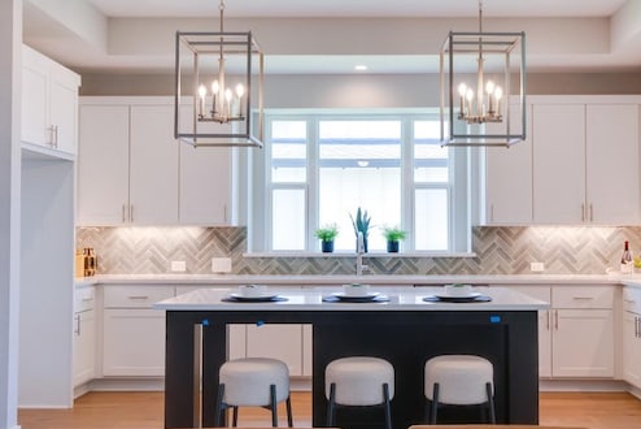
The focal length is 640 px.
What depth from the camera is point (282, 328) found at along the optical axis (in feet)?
17.8

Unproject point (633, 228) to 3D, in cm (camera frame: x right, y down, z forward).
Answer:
(289, 13, 580)

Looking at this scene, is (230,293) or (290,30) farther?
(290,30)

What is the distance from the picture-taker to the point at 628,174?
217 inches

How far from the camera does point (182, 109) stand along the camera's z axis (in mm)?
5773

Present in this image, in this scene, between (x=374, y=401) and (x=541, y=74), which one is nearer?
(x=374, y=401)

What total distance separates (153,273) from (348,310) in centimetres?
324

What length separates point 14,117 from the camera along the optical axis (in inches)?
156

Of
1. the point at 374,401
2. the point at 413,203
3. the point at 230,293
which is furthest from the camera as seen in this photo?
the point at 413,203

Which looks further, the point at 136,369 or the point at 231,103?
the point at 136,369

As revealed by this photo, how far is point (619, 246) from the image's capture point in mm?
5817

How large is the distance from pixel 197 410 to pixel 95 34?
3162 millimetres

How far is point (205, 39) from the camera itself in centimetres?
526

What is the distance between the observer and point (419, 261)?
5.96 m

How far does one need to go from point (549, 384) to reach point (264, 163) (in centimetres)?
327

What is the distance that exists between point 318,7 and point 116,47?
1720mm

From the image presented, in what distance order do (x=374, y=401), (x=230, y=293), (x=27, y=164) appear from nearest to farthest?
(x=374, y=401), (x=230, y=293), (x=27, y=164)

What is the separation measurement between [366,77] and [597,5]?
2023 mm

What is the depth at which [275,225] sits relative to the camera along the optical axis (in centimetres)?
628

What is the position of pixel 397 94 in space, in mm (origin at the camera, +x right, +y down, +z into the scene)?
(710, -1103, 5895)

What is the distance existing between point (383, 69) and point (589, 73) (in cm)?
191

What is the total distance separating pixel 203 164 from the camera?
18.9 ft

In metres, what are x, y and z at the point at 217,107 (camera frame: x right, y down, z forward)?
(-0.54, -0.56, 3.39)
